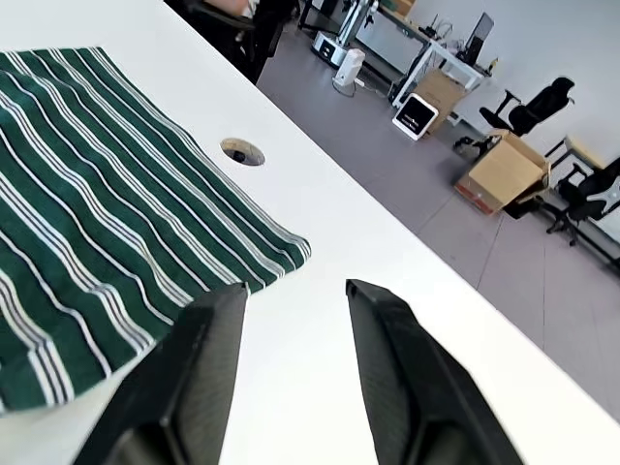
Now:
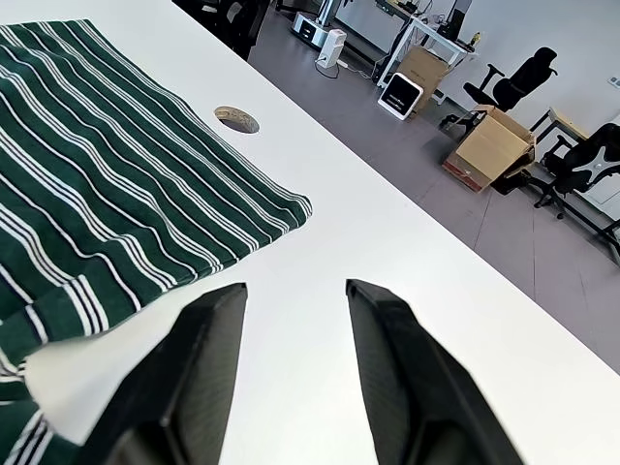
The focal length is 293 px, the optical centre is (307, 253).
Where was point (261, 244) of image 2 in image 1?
[253, 291]
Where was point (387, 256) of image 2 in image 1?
hidden
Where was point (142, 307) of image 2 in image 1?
[113, 372]
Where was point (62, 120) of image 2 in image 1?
[59, 154]
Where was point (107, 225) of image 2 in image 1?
[91, 271]
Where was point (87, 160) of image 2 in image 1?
[79, 199]
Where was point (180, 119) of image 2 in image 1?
[183, 153]
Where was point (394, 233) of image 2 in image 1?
[396, 279]
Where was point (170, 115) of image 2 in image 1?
[172, 149]
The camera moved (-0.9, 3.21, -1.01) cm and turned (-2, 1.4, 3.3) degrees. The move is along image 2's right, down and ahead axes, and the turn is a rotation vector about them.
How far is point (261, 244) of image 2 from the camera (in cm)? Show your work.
Same point in image 1: (253, 291)
Lens distortion: small
Corrected for the turn = (253, 291) rotated by (2, -1.4, -3.3) degrees = (248, 284)
Disparity in y = 284 - 244 = 40 px
Pixels from centre = 284 - 253 = 31 px
Depth = (focal length · move down - pixels from centre · move ahead) / disparity = (293 · 3.21 - 31 · (-1.01)) / 40 = (940.53 - (-31.31)) / 40 = 971.84 / 40 = 24.3 cm
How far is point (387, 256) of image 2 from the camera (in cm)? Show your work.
Same point in image 1: hidden, so can't triangulate
Depth by eye ≈ 29.1 cm
